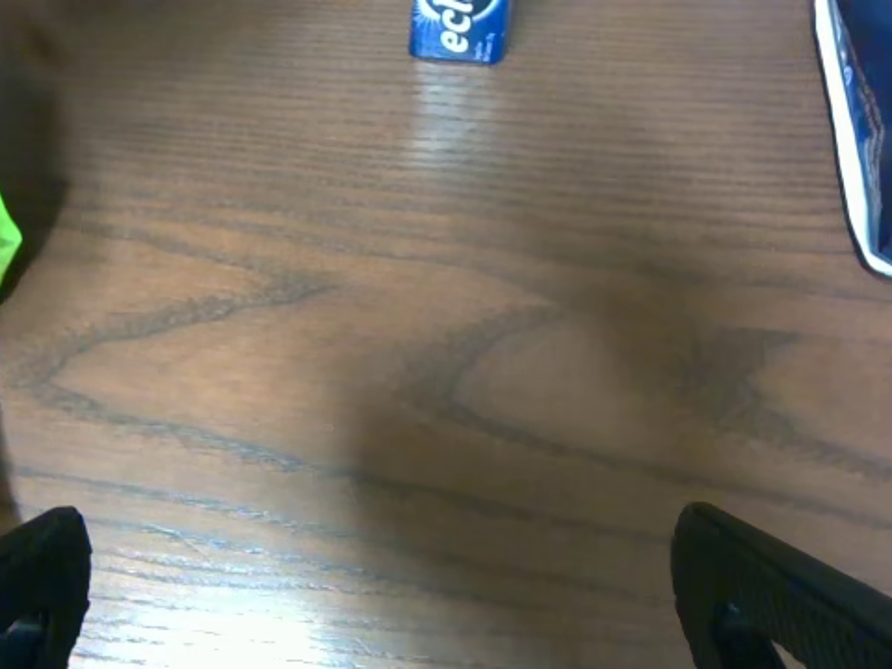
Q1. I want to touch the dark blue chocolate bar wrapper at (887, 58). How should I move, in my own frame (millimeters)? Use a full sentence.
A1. In the tool frame, the dark blue chocolate bar wrapper at (887, 58) is offset from the fingertips by 183 mm right, 71 mm up and 164 mm forward.

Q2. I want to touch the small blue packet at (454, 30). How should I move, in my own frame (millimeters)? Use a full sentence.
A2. In the tool frame, the small blue packet at (454, 30) is offset from the fingertips by 31 mm right, 81 mm up and 188 mm forward.

